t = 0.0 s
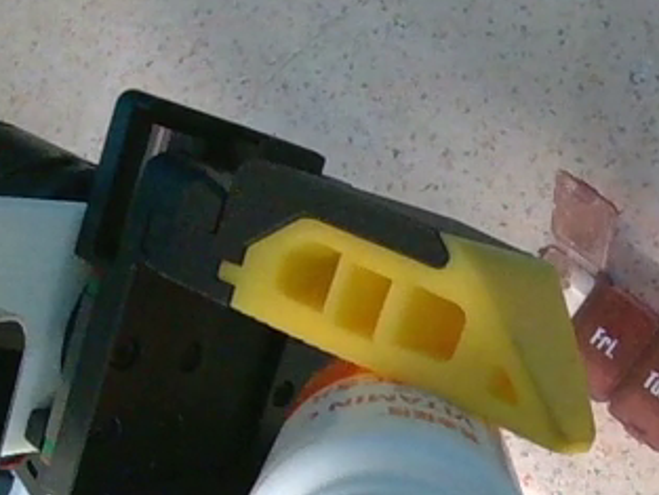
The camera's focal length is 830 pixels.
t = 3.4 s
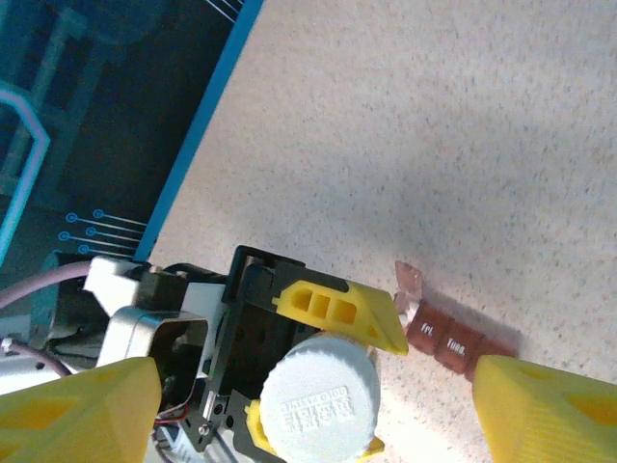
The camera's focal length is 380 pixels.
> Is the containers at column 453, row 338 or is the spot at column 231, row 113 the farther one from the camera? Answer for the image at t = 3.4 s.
The spot at column 231, row 113.
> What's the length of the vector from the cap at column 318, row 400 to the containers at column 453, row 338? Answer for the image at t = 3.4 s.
0.229 metres.
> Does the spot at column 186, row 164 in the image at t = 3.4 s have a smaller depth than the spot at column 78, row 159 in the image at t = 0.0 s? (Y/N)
N.
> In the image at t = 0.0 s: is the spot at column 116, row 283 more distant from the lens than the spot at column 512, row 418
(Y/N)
Y.
